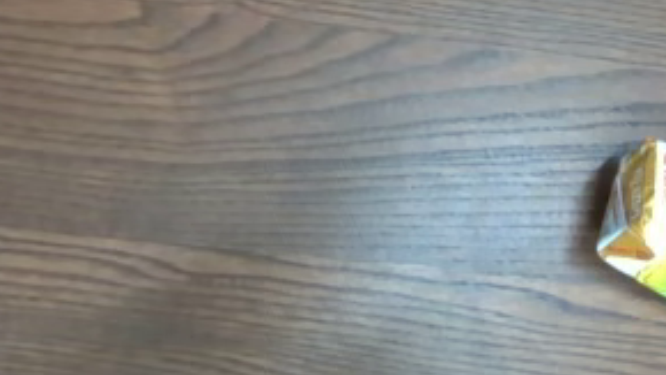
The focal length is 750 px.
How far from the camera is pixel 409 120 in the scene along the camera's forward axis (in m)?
0.390

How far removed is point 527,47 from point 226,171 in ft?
0.561

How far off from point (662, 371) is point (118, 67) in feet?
1.056

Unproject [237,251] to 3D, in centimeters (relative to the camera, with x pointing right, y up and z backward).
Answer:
(-4.7, -3.3, -38.2)

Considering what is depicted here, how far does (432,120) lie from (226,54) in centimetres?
11.2

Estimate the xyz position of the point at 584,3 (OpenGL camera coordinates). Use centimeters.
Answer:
(13.7, 10.0, -39.7)

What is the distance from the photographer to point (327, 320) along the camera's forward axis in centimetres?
37.7

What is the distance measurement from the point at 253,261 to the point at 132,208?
0.217ft

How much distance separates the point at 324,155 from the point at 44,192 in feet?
0.459

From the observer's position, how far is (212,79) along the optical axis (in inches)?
15.52

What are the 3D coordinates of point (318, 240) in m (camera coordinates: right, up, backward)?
(-0.007, -0.027, -0.383)

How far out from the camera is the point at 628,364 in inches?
14.62

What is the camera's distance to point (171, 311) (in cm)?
37.9

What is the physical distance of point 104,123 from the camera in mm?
392

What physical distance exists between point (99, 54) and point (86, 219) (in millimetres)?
84

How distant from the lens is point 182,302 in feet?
1.245

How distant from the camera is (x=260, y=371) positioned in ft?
1.228

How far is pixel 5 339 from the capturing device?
0.379 meters
